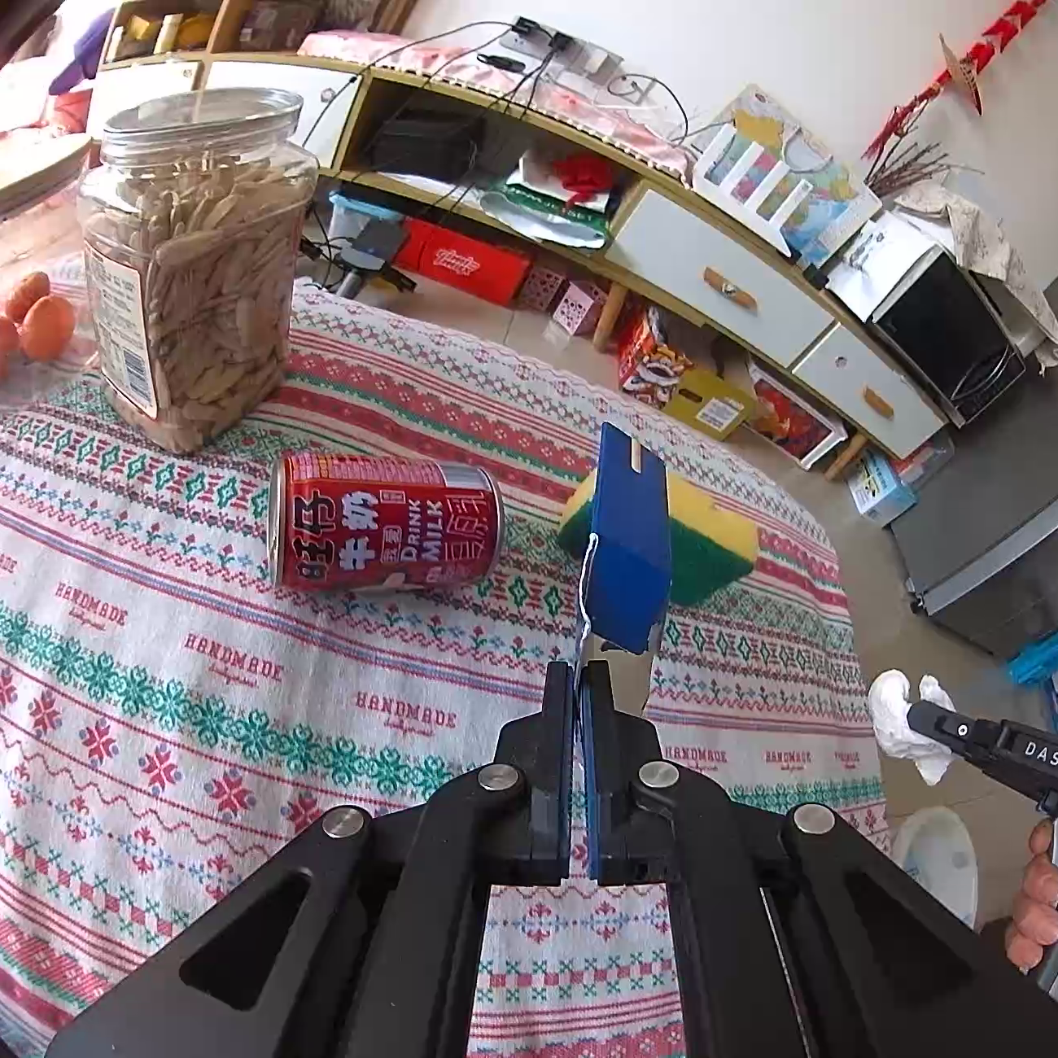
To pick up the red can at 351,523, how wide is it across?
roughly 0.048 m
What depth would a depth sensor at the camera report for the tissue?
roughly 0.251 m
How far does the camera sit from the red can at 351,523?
roughly 0.156 m
